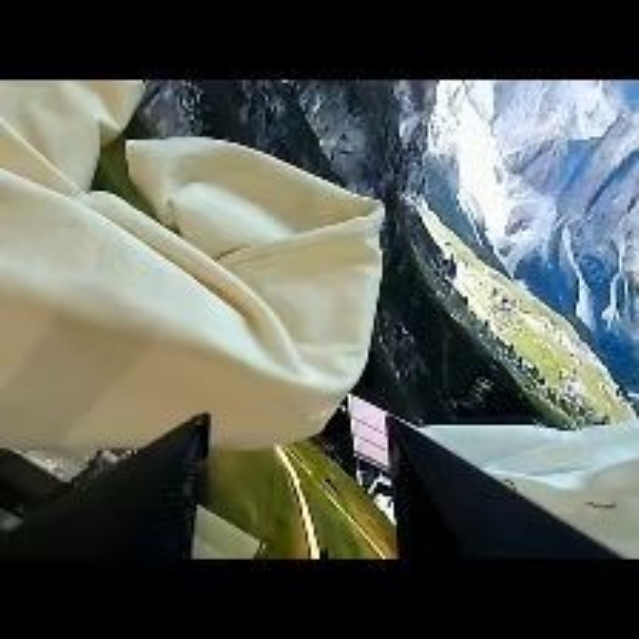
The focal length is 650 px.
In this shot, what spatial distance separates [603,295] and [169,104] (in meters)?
0.318

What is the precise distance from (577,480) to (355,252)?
0.192 meters

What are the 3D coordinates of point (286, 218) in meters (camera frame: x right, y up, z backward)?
(0.005, 0.087, -0.418)

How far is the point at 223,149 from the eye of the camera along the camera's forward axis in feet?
1.330

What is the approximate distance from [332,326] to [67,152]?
0.198 meters

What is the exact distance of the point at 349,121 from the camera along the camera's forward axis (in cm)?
43.8

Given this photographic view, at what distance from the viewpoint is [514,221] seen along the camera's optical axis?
0.444m

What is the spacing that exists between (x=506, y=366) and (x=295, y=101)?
0.747 ft

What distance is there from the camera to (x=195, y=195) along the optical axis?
40.5 cm

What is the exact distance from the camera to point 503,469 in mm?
389

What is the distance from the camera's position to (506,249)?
44.4 cm

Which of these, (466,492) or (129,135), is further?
(129,135)

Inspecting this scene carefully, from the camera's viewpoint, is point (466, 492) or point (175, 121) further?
point (175, 121)

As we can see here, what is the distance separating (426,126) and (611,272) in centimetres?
16.0

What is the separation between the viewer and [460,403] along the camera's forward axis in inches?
17.40

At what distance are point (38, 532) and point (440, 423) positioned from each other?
0.368 metres

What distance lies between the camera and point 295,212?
1.370 feet

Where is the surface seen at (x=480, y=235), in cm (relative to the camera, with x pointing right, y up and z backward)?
(13.7, 8.0, -44.4)

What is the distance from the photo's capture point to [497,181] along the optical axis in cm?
44.3

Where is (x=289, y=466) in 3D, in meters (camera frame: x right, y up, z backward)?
(0.007, -0.071, -0.409)

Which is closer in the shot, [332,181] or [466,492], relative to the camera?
[466,492]
